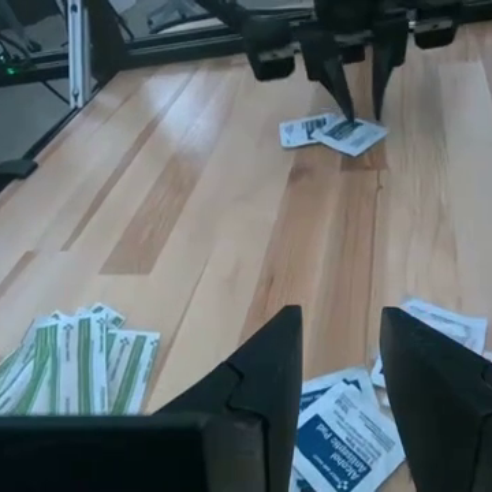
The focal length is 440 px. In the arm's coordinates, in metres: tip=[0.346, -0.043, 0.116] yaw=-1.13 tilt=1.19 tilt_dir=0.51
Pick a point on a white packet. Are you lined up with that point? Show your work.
White packet: at (349, 453)
Where the gripper would land if lowered straight down: below the picture
Offset right in the picture ≈ -0.009 m
Offset up in the picture ≈ 0.019 m
Picture right, in the arm's axes = (cos(yaw), sin(yaw)) = (cos(-1.13), sin(-1.13)) = (0.427, -0.904)
Picture up, in the arm's axes = (-sin(yaw), cos(yaw)) = (0.904, 0.427)
Move = offset right · picture right + offset up · picture up = -0.009 · (0.427, -0.904) + 0.019 · (0.904, 0.427) = (0.013, 0.016) m
Target = tip + move = (0.346, -0.043) + (0.013, 0.016) = (0.359, -0.027) m
Distance to move = √(0.013² + 0.016²) = 0.021 m
Lined up (within 0.02 m)? 0.021 ≥ 0.02, so no
